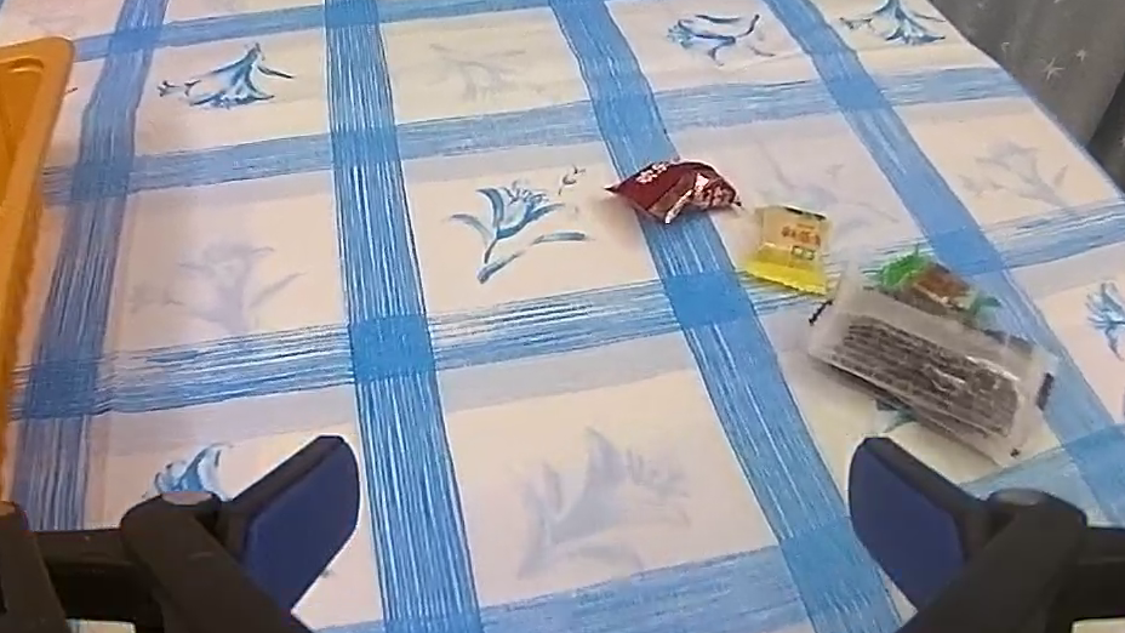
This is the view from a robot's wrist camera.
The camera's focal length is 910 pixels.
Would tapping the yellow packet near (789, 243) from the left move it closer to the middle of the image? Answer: No.
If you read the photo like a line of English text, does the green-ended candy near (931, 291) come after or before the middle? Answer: After.
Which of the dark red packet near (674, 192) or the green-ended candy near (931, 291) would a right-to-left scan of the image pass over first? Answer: The green-ended candy.
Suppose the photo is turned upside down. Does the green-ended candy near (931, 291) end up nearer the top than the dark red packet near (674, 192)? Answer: Yes.
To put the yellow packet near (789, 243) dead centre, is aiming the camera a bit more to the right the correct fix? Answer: Yes.
